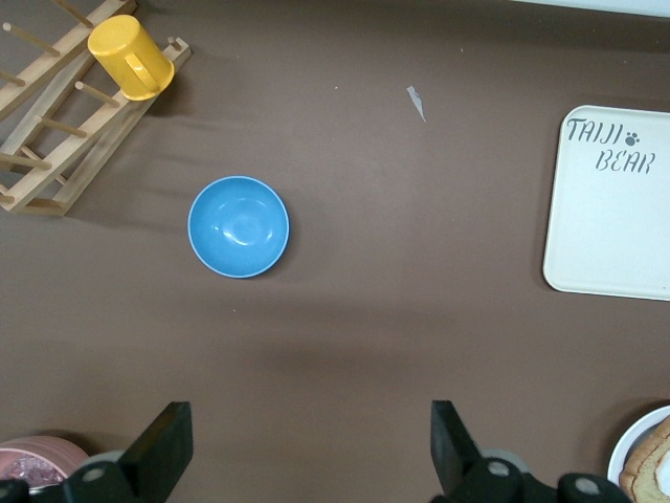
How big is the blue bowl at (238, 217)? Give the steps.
Physical size ≈ 13.6 cm
Opposite edges: (238, 176), (238, 277)
Size in the image = 277 − 176 = 101 px
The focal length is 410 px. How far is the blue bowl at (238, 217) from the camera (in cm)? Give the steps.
Distance = focal length × physical size / size in the image = 410 × 13.6 / 101 = 55.2 cm
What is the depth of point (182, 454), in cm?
14.2
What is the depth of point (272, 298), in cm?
59.6
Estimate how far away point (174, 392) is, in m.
0.607
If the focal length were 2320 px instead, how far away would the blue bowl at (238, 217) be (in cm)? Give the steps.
Distance = focal length × physical size / size in the image = 2320 × 13.6 / 101 = 312.4 cm
